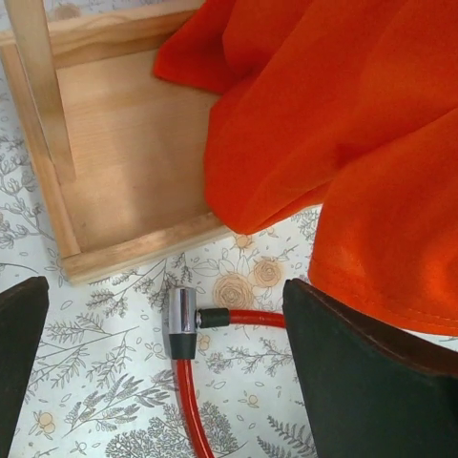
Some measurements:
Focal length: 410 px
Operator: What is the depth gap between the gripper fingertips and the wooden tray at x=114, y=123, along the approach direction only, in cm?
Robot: 26.7 centimeters
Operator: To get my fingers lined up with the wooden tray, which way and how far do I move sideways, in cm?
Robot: left by 5.5 centimeters
